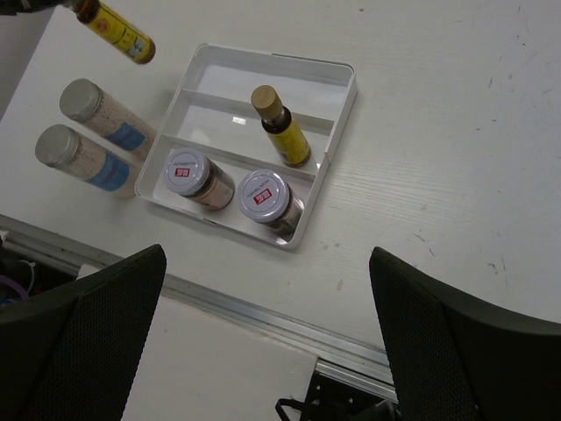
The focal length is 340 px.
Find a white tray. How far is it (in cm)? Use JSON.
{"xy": [211, 117], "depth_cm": 55.6}
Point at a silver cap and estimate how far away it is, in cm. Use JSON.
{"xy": [81, 98], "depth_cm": 45.1}
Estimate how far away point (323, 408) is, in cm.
40.4
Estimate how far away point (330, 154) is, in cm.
46.7
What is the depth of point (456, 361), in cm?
7.6
